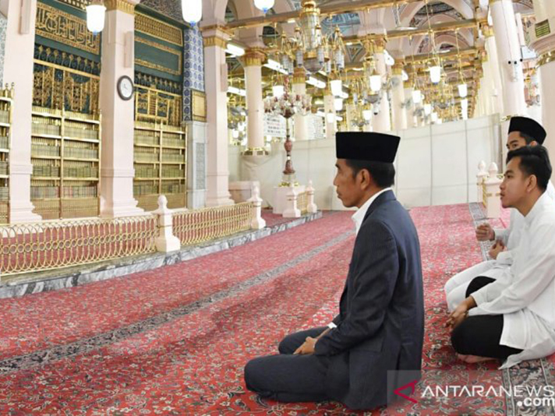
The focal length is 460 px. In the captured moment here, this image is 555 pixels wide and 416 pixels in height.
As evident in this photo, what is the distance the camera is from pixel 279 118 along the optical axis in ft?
45.8

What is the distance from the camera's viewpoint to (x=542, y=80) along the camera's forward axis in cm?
332

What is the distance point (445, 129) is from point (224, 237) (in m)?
6.71

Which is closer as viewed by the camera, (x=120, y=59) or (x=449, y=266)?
(x=449, y=266)

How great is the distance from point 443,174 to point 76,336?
9877 mm

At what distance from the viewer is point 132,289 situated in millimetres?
4142

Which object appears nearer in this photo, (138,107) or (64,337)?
(64,337)

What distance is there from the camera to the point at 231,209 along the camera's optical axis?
724cm

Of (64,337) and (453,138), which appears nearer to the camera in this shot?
(64,337)

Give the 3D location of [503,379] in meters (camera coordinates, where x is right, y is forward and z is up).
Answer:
(0.85, 1.73, -0.65)

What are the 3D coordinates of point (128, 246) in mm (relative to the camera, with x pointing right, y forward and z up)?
(-1713, 5253, -442)

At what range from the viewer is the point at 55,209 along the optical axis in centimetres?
773

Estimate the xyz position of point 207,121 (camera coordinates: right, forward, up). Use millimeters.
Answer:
(-1679, 11023, 2072)

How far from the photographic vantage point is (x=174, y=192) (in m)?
10.4

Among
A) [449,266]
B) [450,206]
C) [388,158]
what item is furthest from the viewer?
[450,206]

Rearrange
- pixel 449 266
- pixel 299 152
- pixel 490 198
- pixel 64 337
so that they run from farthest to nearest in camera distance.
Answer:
pixel 299 152
pixel 490 198
pixel 449 266
pixel 64 337

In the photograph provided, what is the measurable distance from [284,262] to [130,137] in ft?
15.4

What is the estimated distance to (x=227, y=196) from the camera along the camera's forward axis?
1115cm

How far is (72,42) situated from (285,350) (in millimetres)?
7944

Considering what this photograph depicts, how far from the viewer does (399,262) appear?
145cm

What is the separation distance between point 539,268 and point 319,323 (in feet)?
4.21

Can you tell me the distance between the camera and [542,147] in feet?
5.94

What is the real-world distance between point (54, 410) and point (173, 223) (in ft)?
14.5
